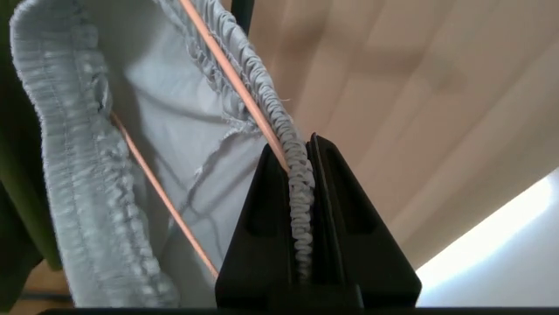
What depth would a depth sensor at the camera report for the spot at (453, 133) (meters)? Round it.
Approximately 0.75m.
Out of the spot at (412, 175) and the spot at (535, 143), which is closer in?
The spot at (535, 143).
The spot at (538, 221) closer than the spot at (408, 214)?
Yes.
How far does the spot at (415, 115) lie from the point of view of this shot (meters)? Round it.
Approximately 0.70m.
